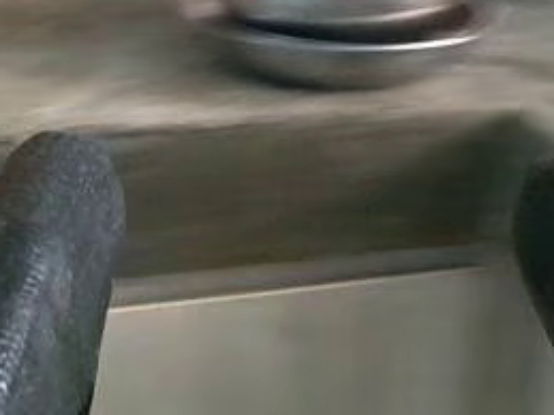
> Work out how far the surface at (150,392) is from the camera's viewpoint. Round it.
45 centimeters.
> The surface at (366,390) is how far from the camera? Round it.
49 centimeters.
> please estimate depth for the surface at (197,182)
Round it.
40 centimeters.
> What's the z-distance of the surface at (345,97) from the camera? Round it.
42 centimeters.
> Looking at this photo, what's the depth of the surface at (279,137)? Round it.
40 centimeters.
